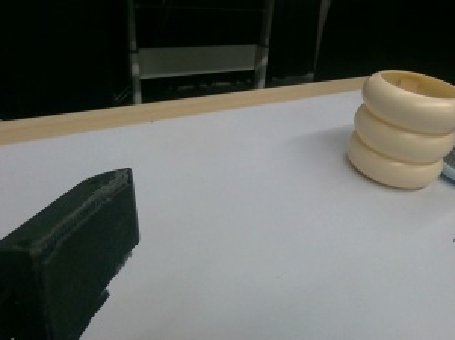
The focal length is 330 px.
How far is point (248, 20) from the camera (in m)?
1.894
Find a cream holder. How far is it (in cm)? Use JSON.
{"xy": [410, 115], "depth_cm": 29.4}
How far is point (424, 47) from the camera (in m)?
1.358
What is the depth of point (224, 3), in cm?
176.1
